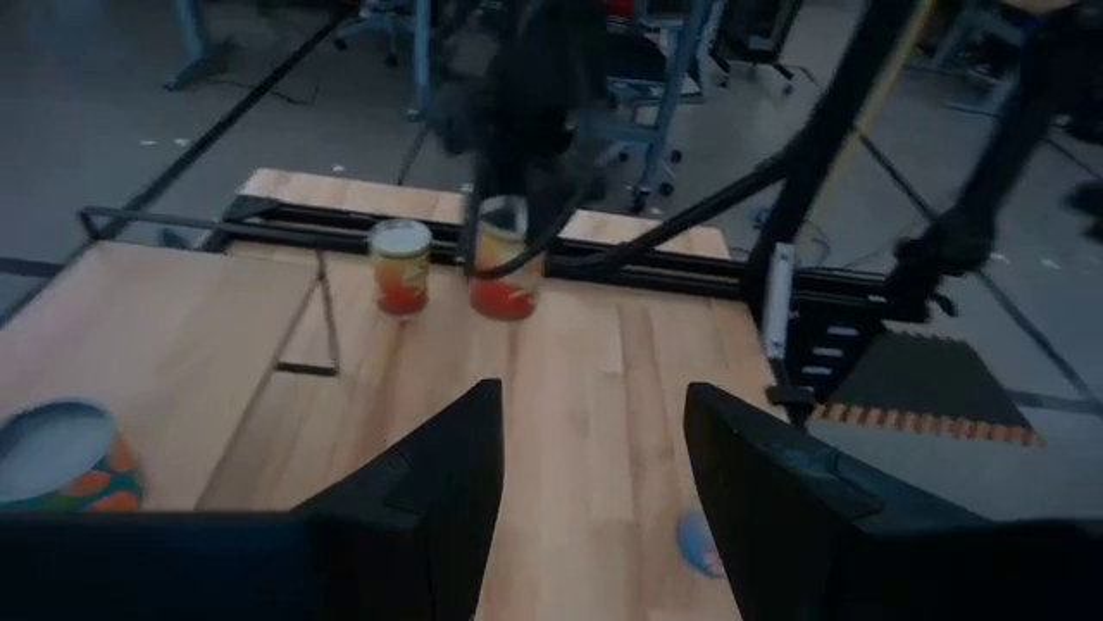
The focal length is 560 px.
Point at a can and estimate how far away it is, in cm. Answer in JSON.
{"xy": [400, 238], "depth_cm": 65.9}
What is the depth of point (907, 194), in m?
3.206
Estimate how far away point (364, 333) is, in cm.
66.7
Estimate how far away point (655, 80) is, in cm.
251.8
